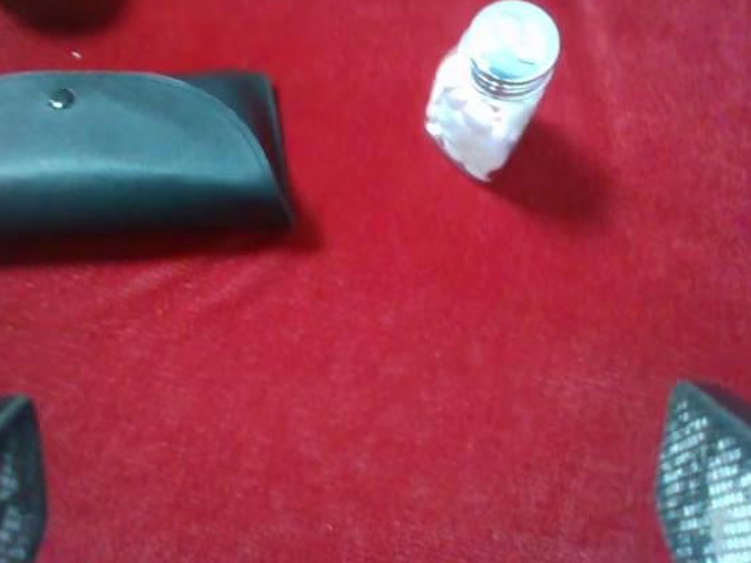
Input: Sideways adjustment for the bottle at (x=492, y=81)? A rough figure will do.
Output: Estimate: 6 centimetres right.
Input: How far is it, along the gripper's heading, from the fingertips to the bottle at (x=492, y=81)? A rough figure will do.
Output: Looks like 18 centimetres.
